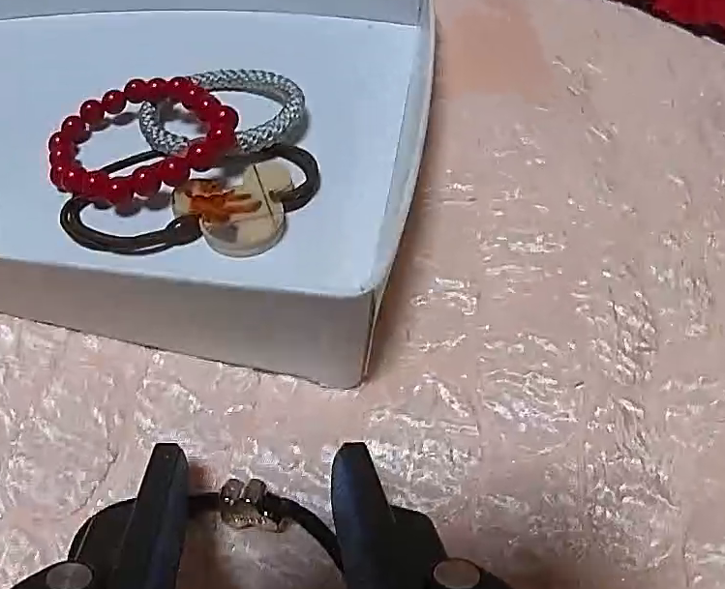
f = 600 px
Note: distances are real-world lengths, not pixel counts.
distance from the point at (341, 342) to the point at (313, 561)? Use a full sentence.
Answer:
The point at (341, 342) and the point at (313, 561) sit about 4.7 cm from each other.
distance from the point at (720, 88) to the point at (194, 328)? Use a full sentence.
Answer:
The point at (720, 88) and the point at (194, 328) sit about 30.2 cm from each other.
distance from the point at (148, 138) to the point at (28, 173)? Use a full sentence.
Answer:
The point at (148, 138) and the point at (28, 173) sit about 4.7 cm from each other.
Looking at this photo, what's the depth of the point at (341, 342)? Use a full sentence.
Answer:
In camera coordinates, the point at (341, 342) has a depth of 12.8 cm.
Tell me how far into the scene the point at (313, 561) sits, measured from the camera. Use a full sentence.
Answer:
From where the picture was taken, the point at (313, 561) is about 11.4 cm away.
Which sits closer to the camera, the point at (632, 115) or the point at (720, 88), in this frame? Use a full sentence.
Answer:
Of the two, the point at (632, 115) and the point at (720, 88), the one nearest the camera is the point at (632, 115).
